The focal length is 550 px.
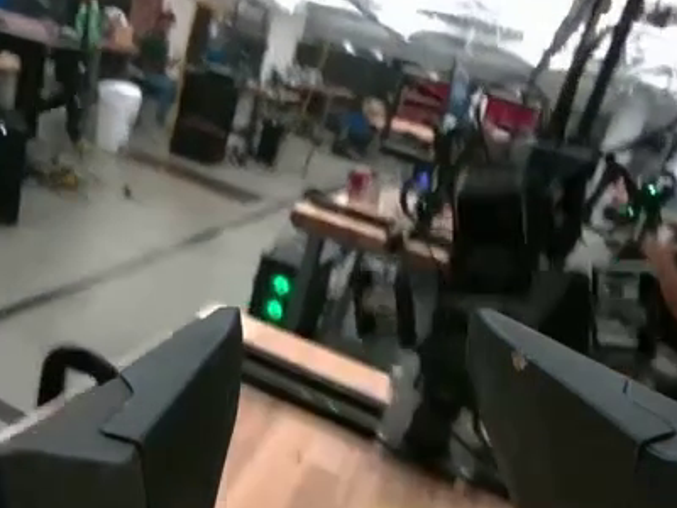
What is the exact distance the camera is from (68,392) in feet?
2.131

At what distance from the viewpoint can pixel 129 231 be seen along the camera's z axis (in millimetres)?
3634

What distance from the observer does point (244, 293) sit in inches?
126.68

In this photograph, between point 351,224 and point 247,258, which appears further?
point 247,258

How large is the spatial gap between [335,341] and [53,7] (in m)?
3.675

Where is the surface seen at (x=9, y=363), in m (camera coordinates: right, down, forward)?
(-1.253, 0.415, 2.020)

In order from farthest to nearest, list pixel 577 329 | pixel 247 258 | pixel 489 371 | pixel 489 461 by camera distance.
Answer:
pixel 247 258, pixel 489 461, pixel 577 329, pixel 489 371

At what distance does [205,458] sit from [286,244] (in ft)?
7.926

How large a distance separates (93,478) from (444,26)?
5.672 meters

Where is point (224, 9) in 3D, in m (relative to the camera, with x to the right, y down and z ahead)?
(-1.139, -2.426, 5.315)

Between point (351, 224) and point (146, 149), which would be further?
point (146, 149)

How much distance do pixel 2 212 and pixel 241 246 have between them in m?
1.529

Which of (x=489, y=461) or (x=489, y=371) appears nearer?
(x=489, y=371)

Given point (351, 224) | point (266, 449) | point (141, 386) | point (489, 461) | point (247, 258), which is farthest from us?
point (247, 258)

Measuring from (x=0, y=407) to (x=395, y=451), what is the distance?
165.9cm

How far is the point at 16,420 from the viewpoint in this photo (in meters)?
1.762

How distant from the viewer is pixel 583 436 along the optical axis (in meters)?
0.072

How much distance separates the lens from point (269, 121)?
223.12 inches

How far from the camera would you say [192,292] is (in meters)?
3.050

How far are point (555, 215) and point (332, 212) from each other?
150.3cm

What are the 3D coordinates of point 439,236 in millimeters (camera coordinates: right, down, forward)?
(336, -61, 1875)

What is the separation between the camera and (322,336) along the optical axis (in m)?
2.696

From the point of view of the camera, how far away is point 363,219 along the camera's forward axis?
191.0cm
